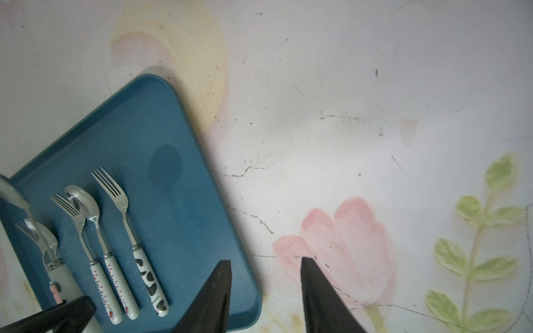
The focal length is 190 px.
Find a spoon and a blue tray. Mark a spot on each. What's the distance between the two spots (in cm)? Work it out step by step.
Spoon: at (78, 197), depth ≈ 23.0 cm
Blue tray: at (135, 138), depth ≈ 21.6 cm
Offset in the image plane ≈ 10.5 cm
Depth offset = 23.0 − 21.6 = 1.4 cm
Straight-line distance = √(offset in the image plane² + depth offset²) = √(10.5² + 1.4²) = 10.6 cm
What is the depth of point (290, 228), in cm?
18.4
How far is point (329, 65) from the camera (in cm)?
15.5
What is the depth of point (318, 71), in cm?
15.8
